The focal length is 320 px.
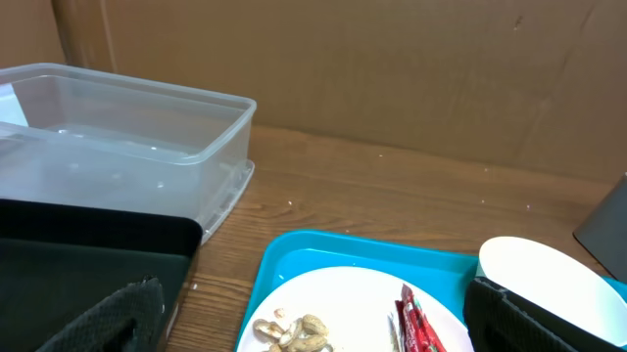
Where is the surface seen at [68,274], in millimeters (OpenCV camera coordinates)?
(-214, 85, 274)

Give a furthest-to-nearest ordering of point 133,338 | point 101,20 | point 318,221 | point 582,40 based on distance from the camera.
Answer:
point 101,20 > point 582,40 > point 318,221 > point 133,338

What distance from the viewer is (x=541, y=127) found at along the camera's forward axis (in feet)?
1.879

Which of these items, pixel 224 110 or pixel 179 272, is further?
pixel 224 110

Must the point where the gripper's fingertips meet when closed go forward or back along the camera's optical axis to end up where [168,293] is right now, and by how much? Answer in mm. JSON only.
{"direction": "forward", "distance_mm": 177}

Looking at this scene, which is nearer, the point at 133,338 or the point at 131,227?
the point at 133,338

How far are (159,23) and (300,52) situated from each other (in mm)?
253

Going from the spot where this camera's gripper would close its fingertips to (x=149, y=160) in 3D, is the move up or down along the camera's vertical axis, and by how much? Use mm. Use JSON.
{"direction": "up", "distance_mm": 47}

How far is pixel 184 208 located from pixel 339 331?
7.05 inches

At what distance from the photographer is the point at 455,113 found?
57.6cm

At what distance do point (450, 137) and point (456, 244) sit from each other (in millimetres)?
278

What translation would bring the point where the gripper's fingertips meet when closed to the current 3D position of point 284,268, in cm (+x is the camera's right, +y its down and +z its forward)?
(-2.8, 5.7, 21.8)

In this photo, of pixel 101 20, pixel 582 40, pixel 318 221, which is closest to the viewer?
pixel 318 221

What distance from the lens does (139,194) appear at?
0.298 meters

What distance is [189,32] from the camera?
55.5 cm

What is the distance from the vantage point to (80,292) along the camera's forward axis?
260mm

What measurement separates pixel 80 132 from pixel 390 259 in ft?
1.574

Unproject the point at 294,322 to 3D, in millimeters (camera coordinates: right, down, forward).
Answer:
(-16, 116, 253)

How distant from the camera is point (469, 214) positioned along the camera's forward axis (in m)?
0.449

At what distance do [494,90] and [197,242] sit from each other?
21.07 inches

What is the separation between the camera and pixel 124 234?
29.6cm

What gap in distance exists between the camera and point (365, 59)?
21.42 inches

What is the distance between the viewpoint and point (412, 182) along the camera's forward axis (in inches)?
20.02

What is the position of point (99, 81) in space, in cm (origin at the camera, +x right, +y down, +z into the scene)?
(-29.4, -13.0, 43.1)

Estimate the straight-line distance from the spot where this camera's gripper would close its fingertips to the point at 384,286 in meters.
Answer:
0.217

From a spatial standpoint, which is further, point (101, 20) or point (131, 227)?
point (101, 20)

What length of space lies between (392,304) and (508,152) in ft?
1.528
